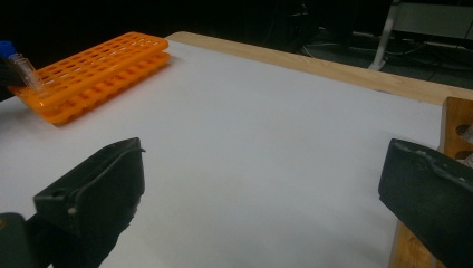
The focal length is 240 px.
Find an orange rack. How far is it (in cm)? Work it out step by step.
Position in the image: (86, 78)
Edges: (30, 107), (164, 40)
Span in pixels = √((164 − 30)² + (107 − 40)²) = 150 px
Actual span ≈ 23.7 cm
Distance from the camera = focal length × actual span ÷ span in pixels = 240 × 23.7 ÷ 150 = 37.9 cm
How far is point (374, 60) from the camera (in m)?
1.549
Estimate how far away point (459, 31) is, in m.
1.248
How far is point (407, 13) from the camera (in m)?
1.332
